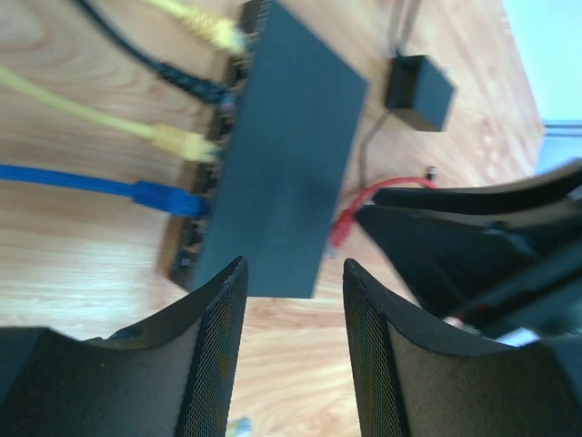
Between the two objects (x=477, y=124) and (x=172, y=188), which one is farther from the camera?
(x=477, y=124)

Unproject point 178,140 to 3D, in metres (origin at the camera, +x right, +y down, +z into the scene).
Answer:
(-0.056, -0.038, 0.166)

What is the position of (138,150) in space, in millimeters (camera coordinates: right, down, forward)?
(-76, -34, 170)

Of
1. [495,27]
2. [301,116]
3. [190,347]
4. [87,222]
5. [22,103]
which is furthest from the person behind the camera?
[495,27]

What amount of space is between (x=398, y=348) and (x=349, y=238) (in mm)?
243

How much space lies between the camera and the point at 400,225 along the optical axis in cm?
20.3

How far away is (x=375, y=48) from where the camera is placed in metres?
0.287

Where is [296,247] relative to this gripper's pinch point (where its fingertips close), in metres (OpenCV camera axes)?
(0.001, -0.004, 0.078)

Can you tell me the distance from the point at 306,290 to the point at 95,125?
0.514 feet

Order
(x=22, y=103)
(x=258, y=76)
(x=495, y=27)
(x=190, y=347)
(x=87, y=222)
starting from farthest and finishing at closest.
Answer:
1. (x=495, y=27)
2. (x=258, y=76)
3. (x=87, y=222)
4. (x=22, y=103)
5. (x=190, y=347)

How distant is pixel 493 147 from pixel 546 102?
276 mm

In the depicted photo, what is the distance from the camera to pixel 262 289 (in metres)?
0.212

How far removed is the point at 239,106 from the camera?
0.589ft

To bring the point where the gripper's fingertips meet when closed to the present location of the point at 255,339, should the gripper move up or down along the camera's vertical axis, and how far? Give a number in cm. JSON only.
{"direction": "down", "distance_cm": 6.3}

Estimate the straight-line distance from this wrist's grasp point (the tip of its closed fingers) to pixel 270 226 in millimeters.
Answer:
63

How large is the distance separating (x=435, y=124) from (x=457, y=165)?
0.513 ft

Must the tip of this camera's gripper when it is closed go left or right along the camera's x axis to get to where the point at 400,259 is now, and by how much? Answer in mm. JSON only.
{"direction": "right", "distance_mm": 62}

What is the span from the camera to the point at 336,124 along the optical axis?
23.1 cm

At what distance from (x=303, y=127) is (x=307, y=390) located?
0.226 metres

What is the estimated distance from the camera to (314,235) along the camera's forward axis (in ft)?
0.778

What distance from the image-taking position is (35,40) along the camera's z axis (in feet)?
0.443

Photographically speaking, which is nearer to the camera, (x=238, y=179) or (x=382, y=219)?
(x=238, y=179)

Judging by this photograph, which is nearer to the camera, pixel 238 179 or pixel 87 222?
pixel 87 222

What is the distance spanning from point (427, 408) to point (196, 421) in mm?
49

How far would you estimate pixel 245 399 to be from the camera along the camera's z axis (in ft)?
0.838

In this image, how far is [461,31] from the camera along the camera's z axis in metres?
0.392

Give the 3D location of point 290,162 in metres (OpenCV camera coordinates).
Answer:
(-0.004, -0.034, 0.210)
